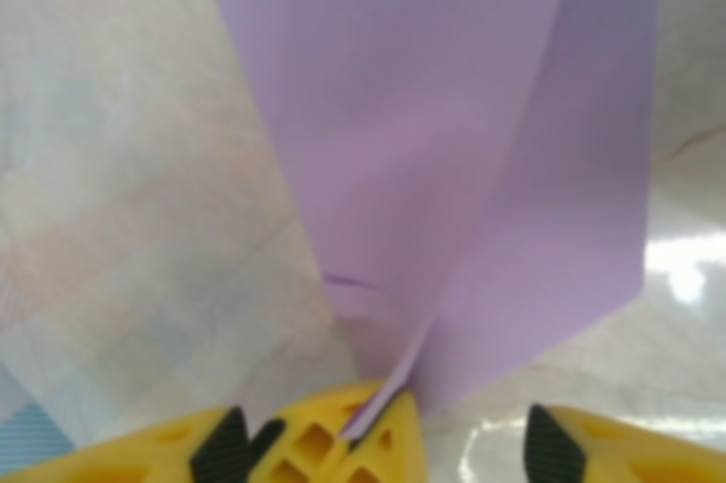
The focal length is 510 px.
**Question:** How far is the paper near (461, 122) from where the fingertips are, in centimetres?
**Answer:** 7.4 centimetres

